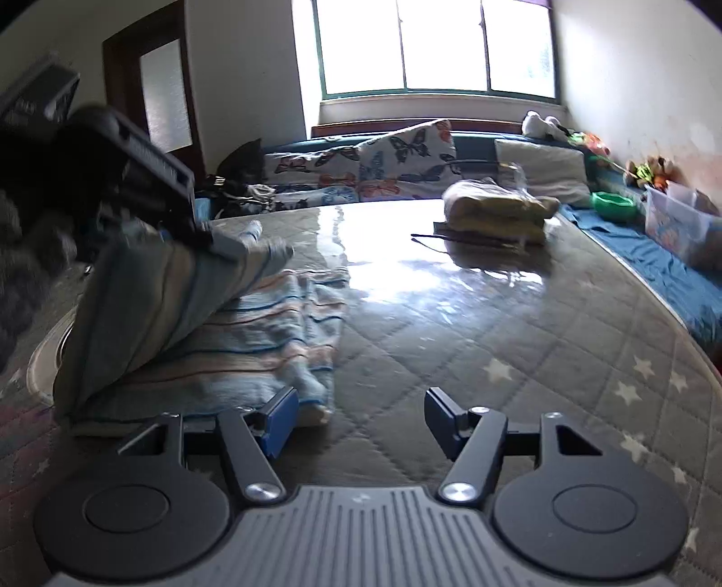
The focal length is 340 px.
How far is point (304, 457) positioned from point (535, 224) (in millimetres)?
391

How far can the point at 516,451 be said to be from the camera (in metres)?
0.081

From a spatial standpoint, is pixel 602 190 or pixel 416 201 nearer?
pixel 416 201

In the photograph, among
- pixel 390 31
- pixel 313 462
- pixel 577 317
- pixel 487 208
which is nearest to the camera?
pixel 313 462

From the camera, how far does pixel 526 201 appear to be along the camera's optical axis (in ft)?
1.246

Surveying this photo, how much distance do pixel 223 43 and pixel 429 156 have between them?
1.625m

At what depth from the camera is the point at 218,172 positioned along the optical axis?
1920 millimetres

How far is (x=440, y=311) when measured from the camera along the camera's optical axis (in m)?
0.282

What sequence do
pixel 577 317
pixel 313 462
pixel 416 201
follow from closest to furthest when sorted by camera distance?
pixel 313 462
pixel 577 317
pixel 416 201

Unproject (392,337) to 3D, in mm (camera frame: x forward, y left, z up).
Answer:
(258, -24, -20)

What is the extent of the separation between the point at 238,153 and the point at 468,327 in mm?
2069

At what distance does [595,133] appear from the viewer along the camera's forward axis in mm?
1755

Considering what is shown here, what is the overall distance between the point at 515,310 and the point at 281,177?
1.872 m

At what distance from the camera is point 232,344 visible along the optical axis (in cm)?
23.1

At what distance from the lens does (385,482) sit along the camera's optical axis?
0.156m

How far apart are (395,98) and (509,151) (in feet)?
3.695

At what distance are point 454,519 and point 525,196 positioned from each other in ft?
1.432

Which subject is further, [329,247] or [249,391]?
[329,247]

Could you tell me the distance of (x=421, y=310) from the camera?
0.932 ft

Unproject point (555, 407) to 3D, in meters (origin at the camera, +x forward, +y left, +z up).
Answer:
(0.180, -0.123, -0.061)

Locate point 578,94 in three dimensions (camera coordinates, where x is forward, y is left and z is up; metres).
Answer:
(1.816, -1.742, 1.748)

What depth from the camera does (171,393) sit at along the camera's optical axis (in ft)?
0.645

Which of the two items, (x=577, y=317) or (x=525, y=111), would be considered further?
(x=525, y=111)
